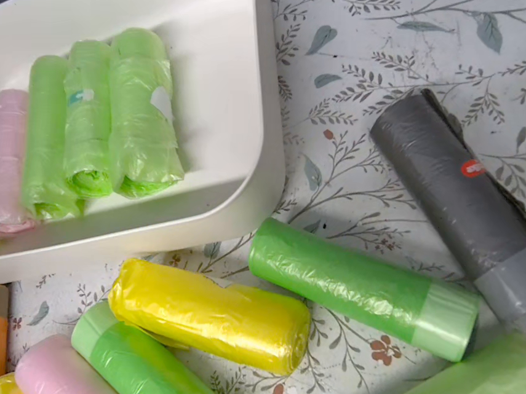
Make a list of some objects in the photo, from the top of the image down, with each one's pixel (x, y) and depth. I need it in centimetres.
light green bag roll: [144, 143], 33.5 cm
light green bag roll: [87, 164], 35.2 cm
light green bag roll: [46, 193], 36.6 cm
dark green bag roll: [438, 318], 24.1 cm
yellow bag roll: [266, 330], 26.8 cm

